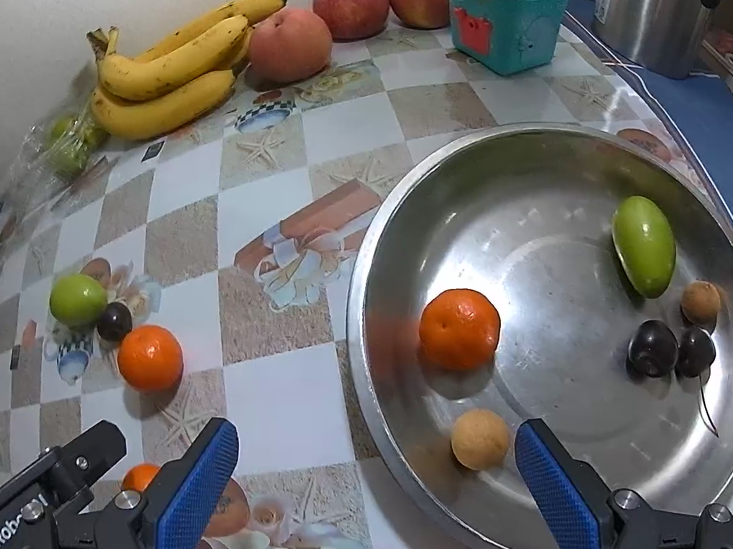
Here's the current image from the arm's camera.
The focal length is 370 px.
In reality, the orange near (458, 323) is 4 cm wide.
